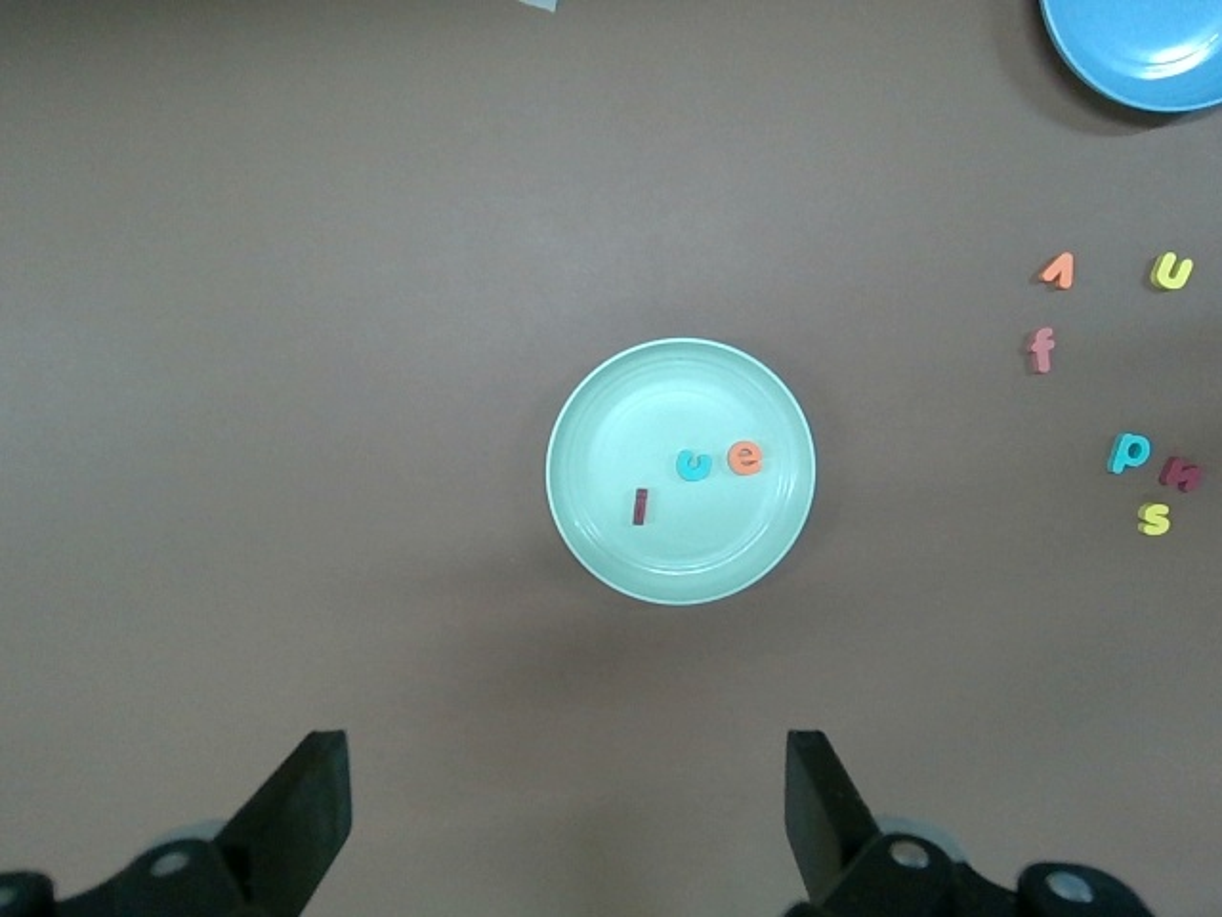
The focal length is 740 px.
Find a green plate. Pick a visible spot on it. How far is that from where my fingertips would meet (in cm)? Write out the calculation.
Where the fingertips would meet: pixel (570, 746), depth: about 16.4 cm
Green plate: pixel (663, 400), depth: about 55.4 cm
Ahead = object depth - fingertip depth = 55.4 - 16.4 = 39.0 cm
Right of the fingertips: about 4.5 cm
Down from the fingertips: about -11.2 cm
Distance = sqrt(ahead^2 + right^2 + down^2) = sqrt(39.0^2 + 4.5^2 + (-11.2)^2) = 40.8 cm
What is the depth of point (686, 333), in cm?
55.4
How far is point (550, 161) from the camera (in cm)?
53.7
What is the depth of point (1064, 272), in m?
0.541
